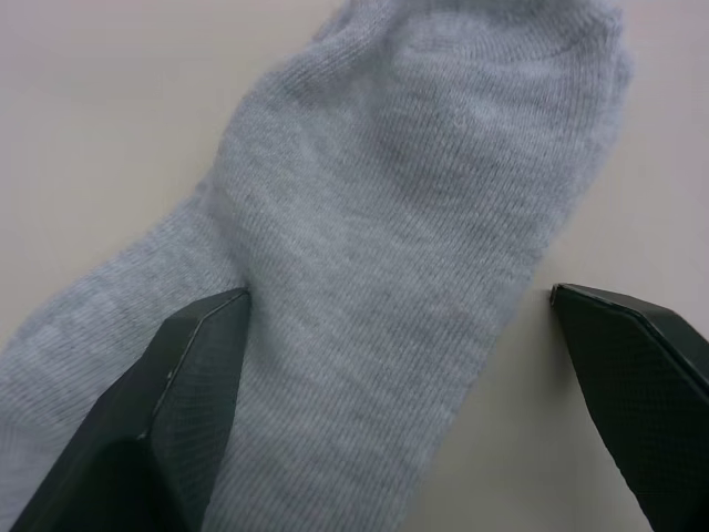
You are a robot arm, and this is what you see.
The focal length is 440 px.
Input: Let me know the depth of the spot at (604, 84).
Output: Maybe 9.0 centimeters.
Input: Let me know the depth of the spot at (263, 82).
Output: Maybe 10.0 centimeters.
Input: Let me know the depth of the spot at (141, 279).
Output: Maybe 9.5 centimeters.
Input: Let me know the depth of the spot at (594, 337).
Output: Maybe 8.1 centimeters.
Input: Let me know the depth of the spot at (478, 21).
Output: Maybe 9.9 centimeters.
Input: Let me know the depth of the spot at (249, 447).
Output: Maybe 8.0 centimeters.
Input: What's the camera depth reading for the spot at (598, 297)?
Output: Roughly 8.1 centimeters from the viewpoint.
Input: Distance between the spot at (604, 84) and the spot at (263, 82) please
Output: Roughly 7.4 centimeters in a straight line.
